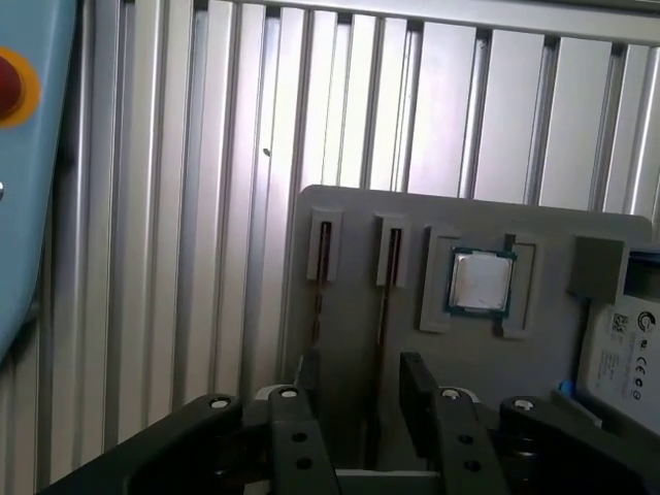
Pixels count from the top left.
> How far is the spot at pixel 473,302 from me, looking through this camera?
[A] 43.2 cm
[B] 11.5 cm
[C] 22.3 cm
[D] 5.9 cm
C
> Estimate how far from the lens the spot at pixel 129,249 is.
[A] 23.4 cm
[B] 38.4 cm
A
> closer one? the spot at pixel 443,450 / the spot at pixel 583,45
[A] the spot at pixel 583,45
[B] the spot at pixel 443,450
B
> Depth reading at the spot at pixel 123,128?
[A] 22.7 cm
[B] 49.7 cm
A
> I want to know how far the spot at pixel 420,55 is from the camera.
[A] 40.1 cm
[B] 22.6 cm
B
